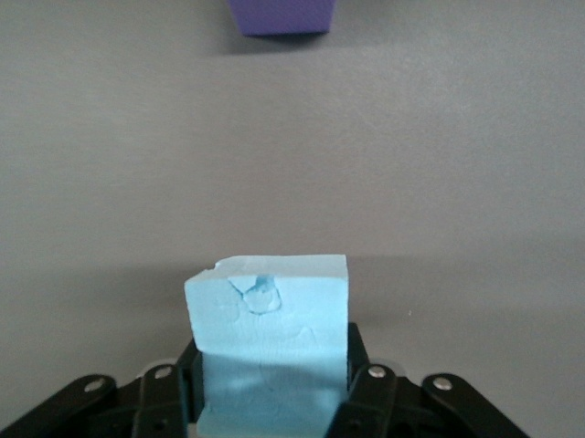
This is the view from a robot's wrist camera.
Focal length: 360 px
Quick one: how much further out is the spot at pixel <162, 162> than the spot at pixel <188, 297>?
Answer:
13.1 centimeters.
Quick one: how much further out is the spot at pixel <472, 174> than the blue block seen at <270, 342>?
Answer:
12.7 centimeters.
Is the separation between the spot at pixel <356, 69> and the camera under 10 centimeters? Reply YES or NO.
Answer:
NO.
